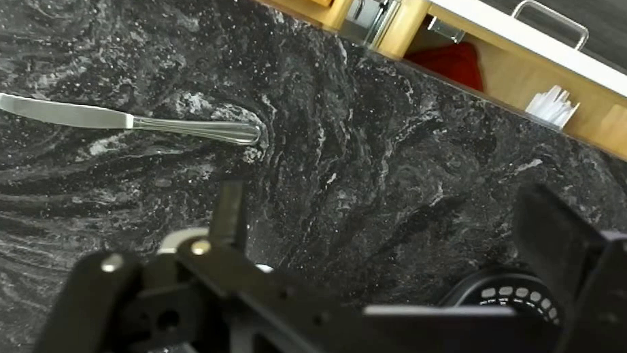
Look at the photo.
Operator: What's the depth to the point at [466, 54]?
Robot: Maybe 61 centimeters.
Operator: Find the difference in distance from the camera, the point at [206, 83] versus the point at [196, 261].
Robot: By about 31 centimeters.
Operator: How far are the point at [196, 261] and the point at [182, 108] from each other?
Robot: About 34 centimeters apart.
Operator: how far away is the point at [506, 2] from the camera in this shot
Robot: 135 centimeters from the camera.
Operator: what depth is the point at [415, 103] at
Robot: It's about 47 centimeters away.
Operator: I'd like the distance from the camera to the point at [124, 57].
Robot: I'd say 40 centimeters.
